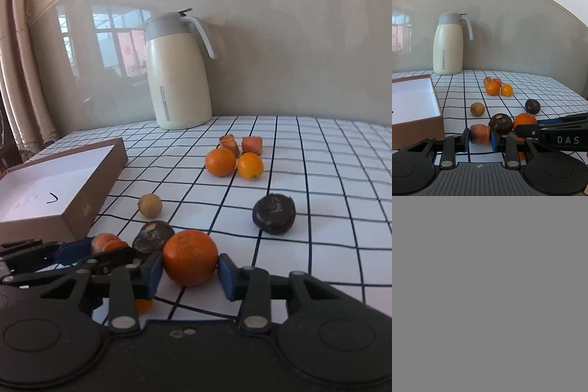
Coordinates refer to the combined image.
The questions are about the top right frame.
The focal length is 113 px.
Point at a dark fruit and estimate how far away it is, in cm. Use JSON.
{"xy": [501, 123], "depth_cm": 17.0}
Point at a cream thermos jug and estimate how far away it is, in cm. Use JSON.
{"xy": [448, 45], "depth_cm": 39.1}
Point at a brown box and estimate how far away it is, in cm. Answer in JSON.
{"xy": [405, 128], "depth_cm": 11.7}
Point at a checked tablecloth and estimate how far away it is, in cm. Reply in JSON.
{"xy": [540, 90], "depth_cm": 39.4}
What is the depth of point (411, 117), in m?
0.19
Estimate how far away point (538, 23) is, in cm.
47.4
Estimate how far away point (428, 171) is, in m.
0.05
